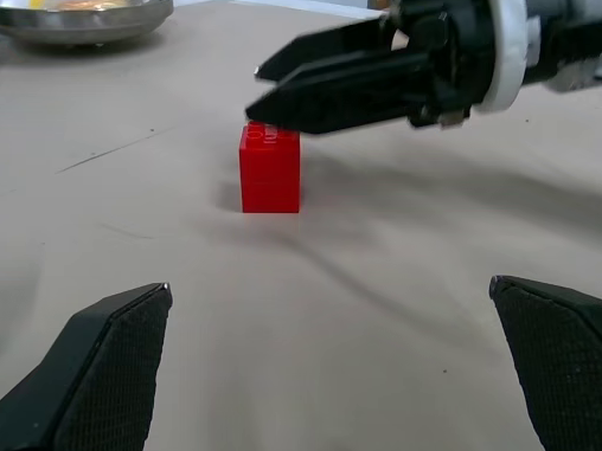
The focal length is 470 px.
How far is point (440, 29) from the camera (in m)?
0.176
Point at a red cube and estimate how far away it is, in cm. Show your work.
Pixel: (269, 168)
Edges: (239, 168), (300, 168)
Apparent span = 300 - 239 = 61 px
Actual span ≈ 3.1 cm
Depth = focal length · actual span / apparent span = 470 · 3.1 / 61 = 23.9 cm
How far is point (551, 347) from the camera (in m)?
0.080
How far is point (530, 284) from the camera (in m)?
0.091
